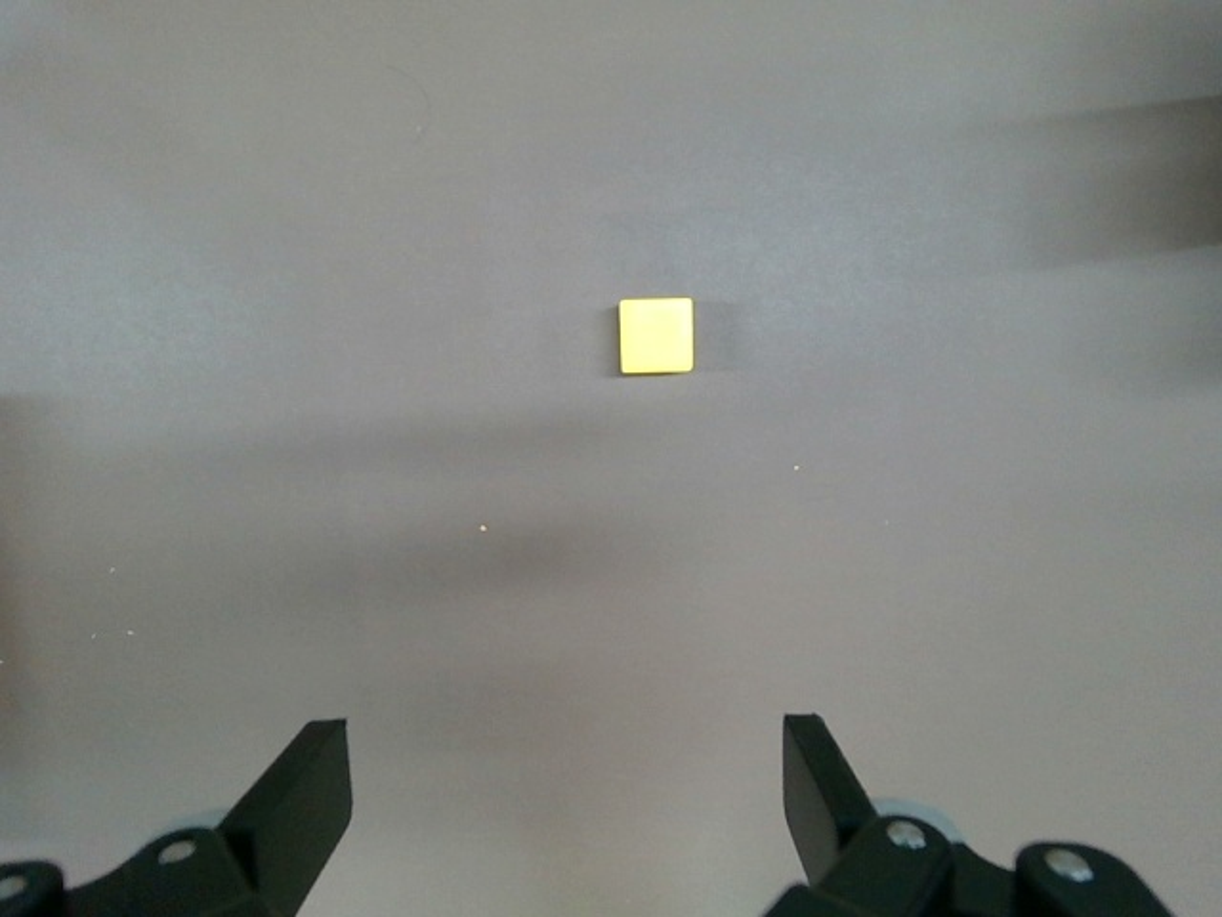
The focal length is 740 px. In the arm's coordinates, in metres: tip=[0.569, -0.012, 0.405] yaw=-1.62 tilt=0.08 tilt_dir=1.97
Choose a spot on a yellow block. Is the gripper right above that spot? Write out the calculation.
Yellow block: pixel (657, 337)
Where the gripper would land: (634, 459)
Gap right in the image: about 0.019 m
Gap up in the image: about 0.091 m
Image right, in the arm's axes = (cos(yaw), sin(yaw)) = (cos(-1.62), sin(-1.62)) = (-0.049, -0.999)
Image up, in the arm's axes = (-sin(yaw), cos(yaw)) = (0.999, -0.049)
Move = gap right * image right + gap up * image up = 0.019 * (-0.049, -0.999) + 0.091 * (0.999, -0.049) = (0.090, -0.023) m
Goal = tip + move = (0.569, -0.012) + (0.090, -0.023) = (0.659, -0.035) m
Distance to move = sqrt(0.090^2 + (-0.023)^2) = 0.093 m
Lined up (within 0.02 m)? 0.093 >= 0.02, so no
